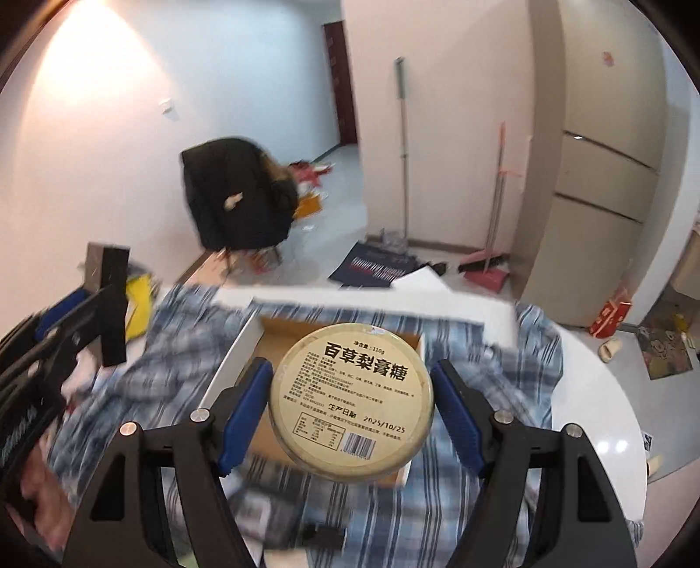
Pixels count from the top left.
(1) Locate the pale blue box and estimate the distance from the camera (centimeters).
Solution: Not visible
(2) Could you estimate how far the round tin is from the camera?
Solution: 9.9 centimetres
